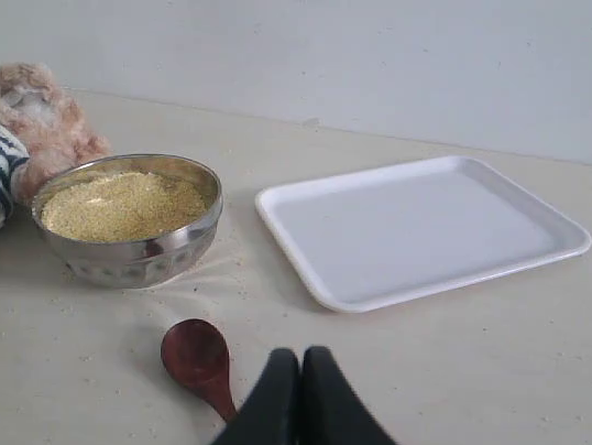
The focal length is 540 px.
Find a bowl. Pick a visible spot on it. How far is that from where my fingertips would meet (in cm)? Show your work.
Where the fingertips would meet: at (302, 385), depth ≈ 12.0 cm
Bowl: at (144, 263), depth ≈ 37.4 cm
Ahead = object depth − fingertip depth = 37.4 − 12.0 = 25.4 cm
Right of the fingertips ≈ -11.0 cm
Down from the fingertips ≈ -1.6 cm
Total distance = √(ahead² + right² + down²) = √(25.4² + (-11.0)² + (-1.6)²) = 27.7 cm
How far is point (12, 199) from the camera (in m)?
0.461
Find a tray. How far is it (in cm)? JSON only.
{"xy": [374, 239], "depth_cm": 48.3}
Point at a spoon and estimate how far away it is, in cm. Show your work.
Pixel: (193, 347)
Edge pixels: (186, 388), (227, 347)
Apparent size = √((227 − 186)² + (388 − 347)²) = 58 px
Physical size ≈ 3.9 cm
Distance from the camera = focal length × physical size / apparent size = 540 × 3.9 / 58 = 36.3 cm
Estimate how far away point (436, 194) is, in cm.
55.3
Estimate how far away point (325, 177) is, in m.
0.558
